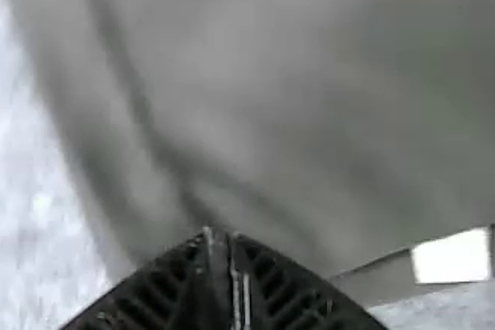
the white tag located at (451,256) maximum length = 0.017 metres
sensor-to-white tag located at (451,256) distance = 0.148 metres
